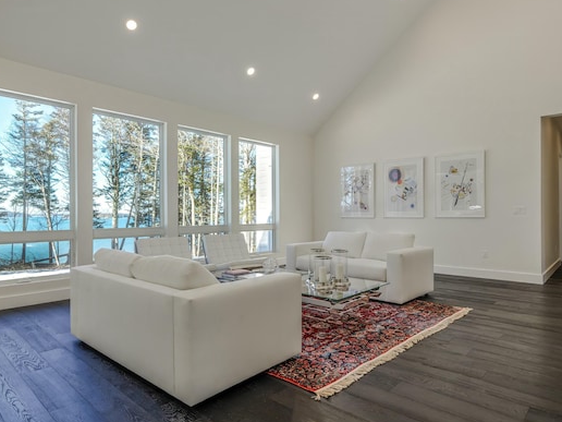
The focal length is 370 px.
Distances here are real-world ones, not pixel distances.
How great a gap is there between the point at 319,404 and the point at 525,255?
191 inches

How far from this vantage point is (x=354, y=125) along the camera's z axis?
24.6 feet

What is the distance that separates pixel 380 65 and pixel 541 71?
2.65 metres

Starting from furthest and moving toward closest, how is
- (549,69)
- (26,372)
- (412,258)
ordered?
(549,69)
(412,258)
(26,372)

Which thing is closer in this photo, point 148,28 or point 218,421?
point 218,421

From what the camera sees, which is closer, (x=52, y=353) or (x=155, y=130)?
(x=52, y=353)

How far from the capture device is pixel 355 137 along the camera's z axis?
7.49 meters

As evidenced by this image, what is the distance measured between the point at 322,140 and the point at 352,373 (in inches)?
250

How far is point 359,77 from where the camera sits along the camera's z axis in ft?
23.9

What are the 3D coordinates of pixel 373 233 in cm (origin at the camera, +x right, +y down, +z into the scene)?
(133, 33, 528)

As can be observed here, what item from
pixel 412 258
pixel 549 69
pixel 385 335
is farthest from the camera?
pixel 549 69

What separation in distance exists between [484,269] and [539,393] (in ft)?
13.3

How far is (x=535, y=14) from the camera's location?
5373mm

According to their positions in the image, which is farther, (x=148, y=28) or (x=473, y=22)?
(x=473, y=22)

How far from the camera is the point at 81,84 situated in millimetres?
4842

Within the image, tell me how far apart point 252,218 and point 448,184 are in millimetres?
3570

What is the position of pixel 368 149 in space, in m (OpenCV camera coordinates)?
(1.73, -1.20, 7.27)

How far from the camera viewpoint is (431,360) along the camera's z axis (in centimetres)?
261

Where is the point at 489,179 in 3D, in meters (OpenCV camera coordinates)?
(3.28, -0.49, 5.75)

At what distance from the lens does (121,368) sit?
8.33ft

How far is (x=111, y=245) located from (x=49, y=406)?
11.2 ft

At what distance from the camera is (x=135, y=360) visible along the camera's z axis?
7.63 ft

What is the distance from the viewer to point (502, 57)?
18.6 feet
